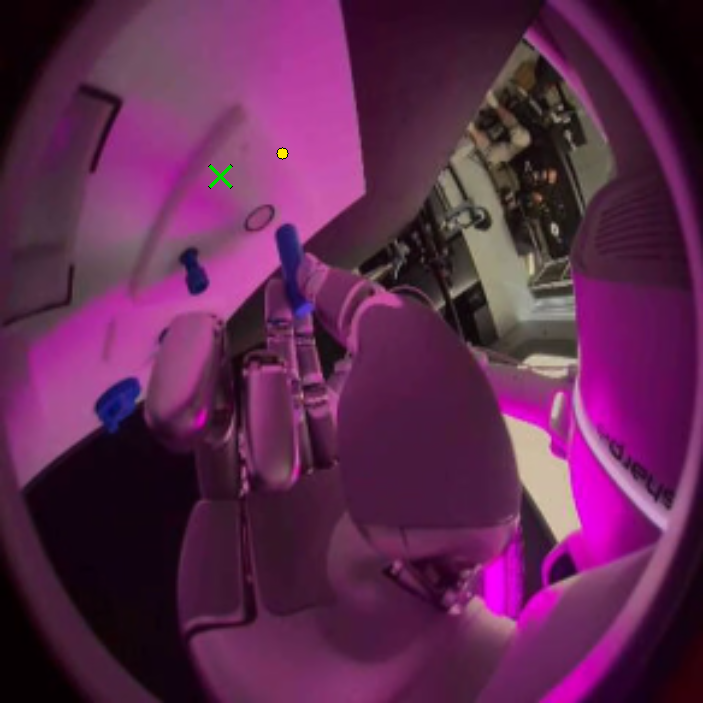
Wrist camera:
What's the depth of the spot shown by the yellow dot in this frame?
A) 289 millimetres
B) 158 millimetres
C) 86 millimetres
C) 86 millimetres
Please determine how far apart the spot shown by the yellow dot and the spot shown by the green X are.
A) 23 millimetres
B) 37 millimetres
B) 37 millimetres
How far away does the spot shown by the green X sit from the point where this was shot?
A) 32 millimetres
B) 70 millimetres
B) 70 millimetres
